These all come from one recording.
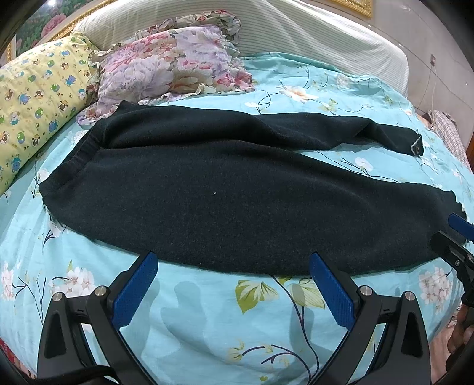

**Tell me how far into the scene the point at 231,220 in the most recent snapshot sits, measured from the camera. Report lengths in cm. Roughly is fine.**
16 centimetres

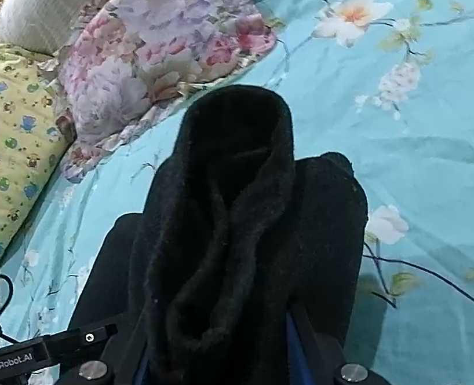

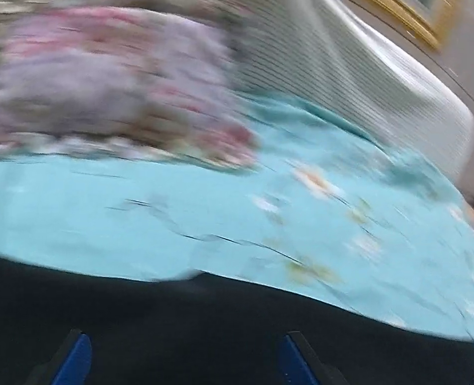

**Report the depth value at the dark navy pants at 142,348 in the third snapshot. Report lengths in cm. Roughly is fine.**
17 centimetres

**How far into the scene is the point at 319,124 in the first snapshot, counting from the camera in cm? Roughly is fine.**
25 centimetres

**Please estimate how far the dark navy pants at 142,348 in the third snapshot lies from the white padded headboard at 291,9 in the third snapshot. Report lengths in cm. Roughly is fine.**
57 centimetres

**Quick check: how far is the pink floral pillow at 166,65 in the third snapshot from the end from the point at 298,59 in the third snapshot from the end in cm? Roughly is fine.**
40 centimetres

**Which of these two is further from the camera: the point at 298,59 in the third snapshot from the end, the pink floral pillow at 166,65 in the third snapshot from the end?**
The point at 298,59 in the third snapshot from the end

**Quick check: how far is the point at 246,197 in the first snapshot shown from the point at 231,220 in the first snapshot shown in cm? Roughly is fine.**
3 centimetres

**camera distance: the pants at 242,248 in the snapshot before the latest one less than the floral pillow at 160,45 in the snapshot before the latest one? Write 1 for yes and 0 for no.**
1

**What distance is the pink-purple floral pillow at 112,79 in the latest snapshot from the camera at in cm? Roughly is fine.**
37 centimetres

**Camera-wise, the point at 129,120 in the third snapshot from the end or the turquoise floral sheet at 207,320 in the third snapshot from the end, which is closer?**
The turquoise floral sheet at 207,320 in the third snapshot from the end

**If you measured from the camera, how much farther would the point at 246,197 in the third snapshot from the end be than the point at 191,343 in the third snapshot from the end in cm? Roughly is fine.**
8 centimetres

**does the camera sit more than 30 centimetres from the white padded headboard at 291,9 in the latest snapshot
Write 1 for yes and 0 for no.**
1

